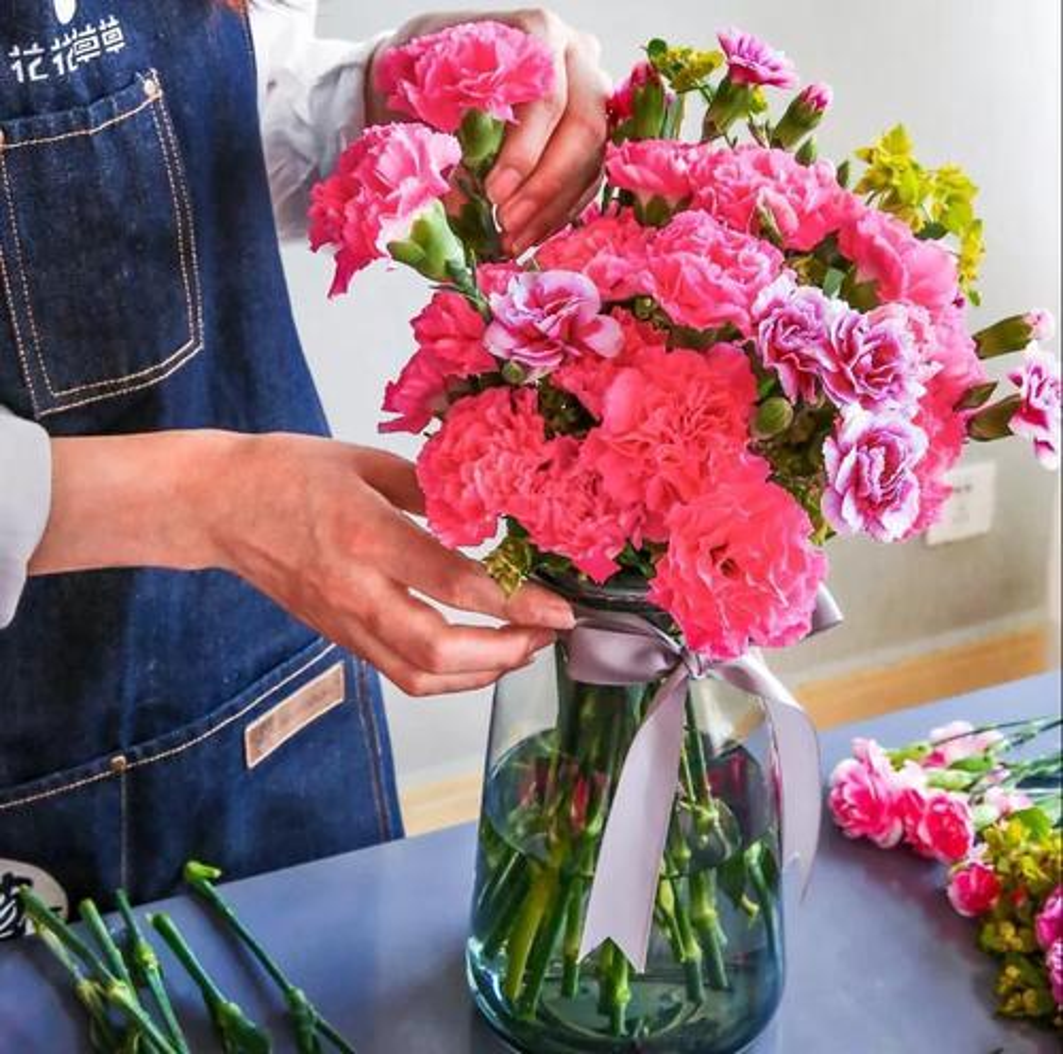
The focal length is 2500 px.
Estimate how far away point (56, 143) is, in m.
1.48
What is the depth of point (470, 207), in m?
1.25
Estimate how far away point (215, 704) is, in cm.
164.8
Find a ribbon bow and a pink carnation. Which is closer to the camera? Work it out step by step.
Ribbon bow: pixel (662, 763), depth ≈ 125.2 cm
Pink carnation: pixel (740, 566), depth ≈ 113.1 cm
Comparison: 113.1 < 125.2
Closer to the camera: pink carnation
